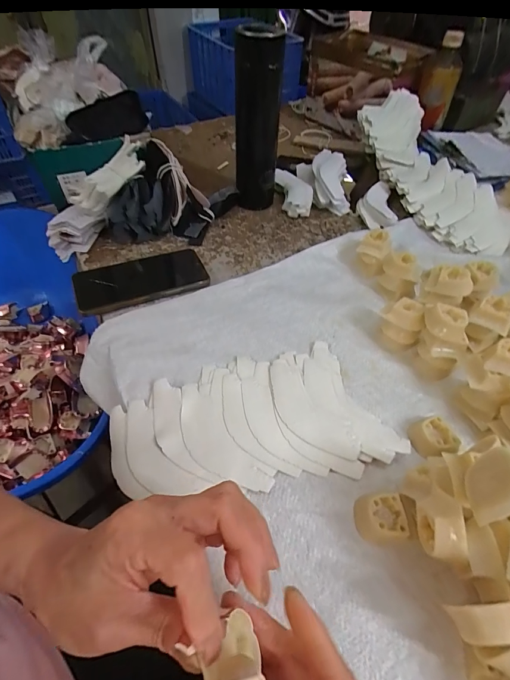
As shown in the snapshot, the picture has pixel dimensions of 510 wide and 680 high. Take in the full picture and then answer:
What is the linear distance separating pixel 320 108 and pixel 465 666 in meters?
1.020

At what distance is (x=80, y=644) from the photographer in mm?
159

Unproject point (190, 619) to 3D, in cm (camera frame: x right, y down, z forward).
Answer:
(-2.8, 12.2, 14.8)

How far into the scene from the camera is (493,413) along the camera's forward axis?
0.321 meters

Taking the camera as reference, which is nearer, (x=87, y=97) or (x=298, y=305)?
(x=298, y=305)

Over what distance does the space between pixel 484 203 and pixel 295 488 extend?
1.737 feet

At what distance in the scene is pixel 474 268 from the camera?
42.5 centimetres

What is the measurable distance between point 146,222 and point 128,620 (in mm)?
433

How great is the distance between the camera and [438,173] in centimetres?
59.2

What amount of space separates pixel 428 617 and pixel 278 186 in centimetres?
61.1

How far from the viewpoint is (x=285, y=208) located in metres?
0.578

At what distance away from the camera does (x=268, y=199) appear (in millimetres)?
587

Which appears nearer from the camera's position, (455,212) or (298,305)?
(298,305)

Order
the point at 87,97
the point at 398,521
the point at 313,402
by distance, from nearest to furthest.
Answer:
the point at 398,521
the point at 313,402
the point at 87,97

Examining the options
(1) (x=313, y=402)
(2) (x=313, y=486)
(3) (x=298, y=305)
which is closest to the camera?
(2) (x=313, y=486)

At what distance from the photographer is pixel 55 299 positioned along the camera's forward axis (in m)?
0.739

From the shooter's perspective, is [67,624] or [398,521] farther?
[398,521]

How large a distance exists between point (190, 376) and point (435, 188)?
0.516 meters

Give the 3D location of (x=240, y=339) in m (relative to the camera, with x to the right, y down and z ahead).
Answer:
(-0.016, 0.000, 0.393)

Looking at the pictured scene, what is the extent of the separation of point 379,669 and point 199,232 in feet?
1.694

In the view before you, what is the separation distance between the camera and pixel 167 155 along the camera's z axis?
52.6cm

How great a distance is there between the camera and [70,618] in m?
0.161

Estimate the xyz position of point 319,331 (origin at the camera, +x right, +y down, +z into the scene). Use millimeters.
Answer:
(76, -10, 405)
